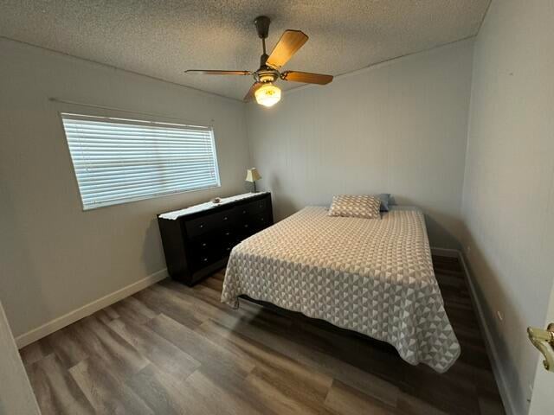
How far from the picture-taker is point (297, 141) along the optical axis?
11.7 ft

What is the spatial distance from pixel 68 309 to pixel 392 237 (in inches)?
118

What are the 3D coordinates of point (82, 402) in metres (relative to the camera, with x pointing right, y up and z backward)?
(-1.18, -1.19, -1.37)

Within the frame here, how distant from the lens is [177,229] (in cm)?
250

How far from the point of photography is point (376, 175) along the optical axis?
3.05 metres

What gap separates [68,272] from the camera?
6.87ft

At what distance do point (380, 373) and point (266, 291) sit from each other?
904 mm

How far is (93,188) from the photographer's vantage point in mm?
2238

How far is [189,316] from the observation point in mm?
2100

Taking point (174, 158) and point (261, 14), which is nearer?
point (261, 14)

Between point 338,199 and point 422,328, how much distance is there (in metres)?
1.82

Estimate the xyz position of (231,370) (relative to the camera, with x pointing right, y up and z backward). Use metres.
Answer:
(-0.31, -1.10, -1.51)

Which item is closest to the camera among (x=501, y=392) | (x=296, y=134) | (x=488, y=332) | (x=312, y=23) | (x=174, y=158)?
(x=501, y=392)

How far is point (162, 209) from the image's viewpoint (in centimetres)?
281

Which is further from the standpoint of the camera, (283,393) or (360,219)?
(360,219)

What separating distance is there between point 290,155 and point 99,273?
289 centimetres

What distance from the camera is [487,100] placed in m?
1.84

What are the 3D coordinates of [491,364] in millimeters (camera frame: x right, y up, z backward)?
(1332, -977, -1402)

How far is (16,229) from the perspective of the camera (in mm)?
1803

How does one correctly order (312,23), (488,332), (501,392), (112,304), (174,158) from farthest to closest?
(174,158) → (112,304) → (312,23) → (488,332) → (501,392)

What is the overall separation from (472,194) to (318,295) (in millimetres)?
1916

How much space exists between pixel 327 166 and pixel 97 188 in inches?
111

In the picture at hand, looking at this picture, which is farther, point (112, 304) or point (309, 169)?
point (309, 169)
